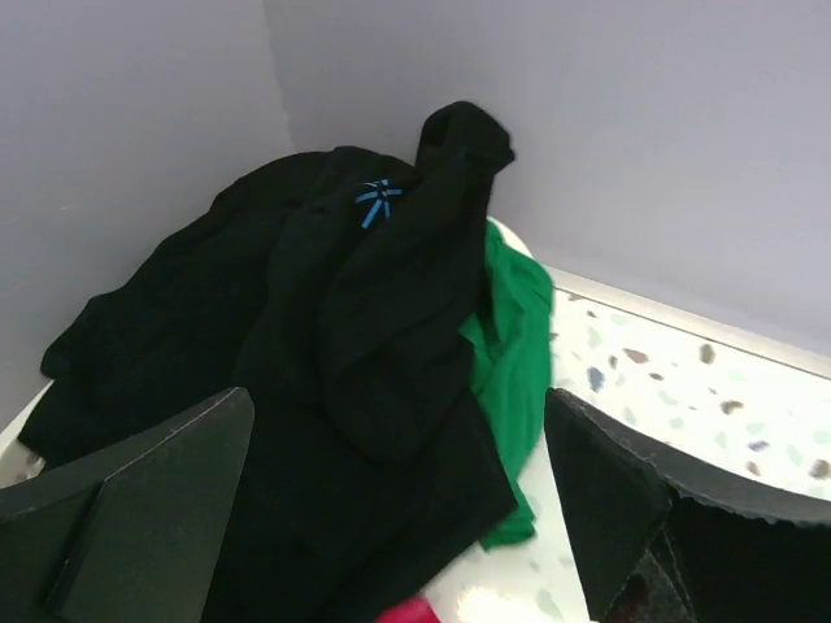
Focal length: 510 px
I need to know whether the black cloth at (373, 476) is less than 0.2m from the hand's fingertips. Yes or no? yes
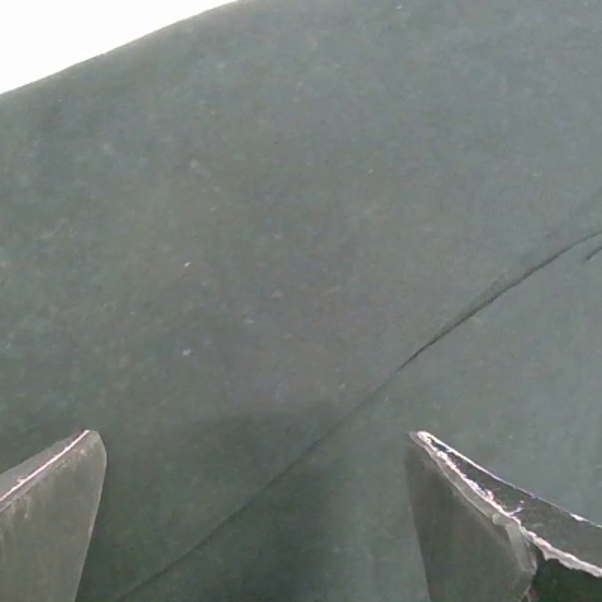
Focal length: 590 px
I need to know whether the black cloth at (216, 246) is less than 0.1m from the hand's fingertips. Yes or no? yes
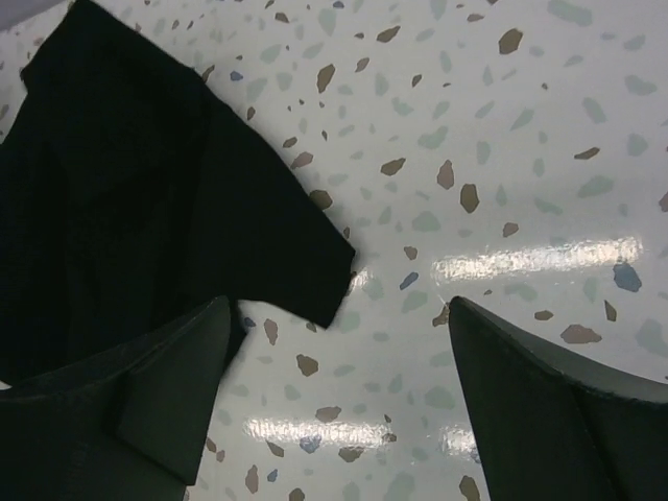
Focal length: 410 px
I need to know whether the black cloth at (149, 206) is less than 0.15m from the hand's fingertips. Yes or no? no
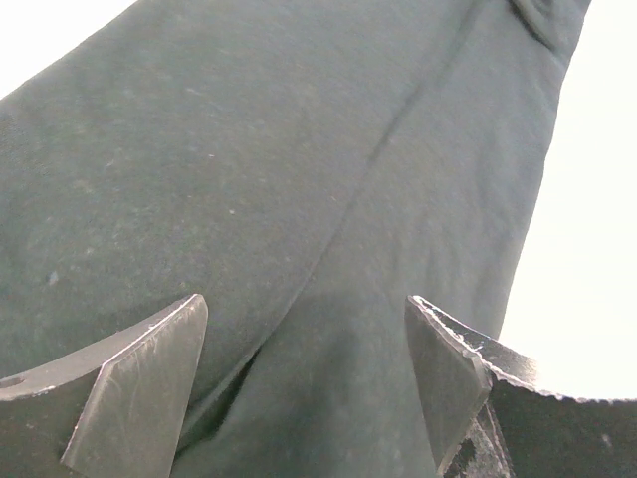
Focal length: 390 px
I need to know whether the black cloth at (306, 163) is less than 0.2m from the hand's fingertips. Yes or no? yes
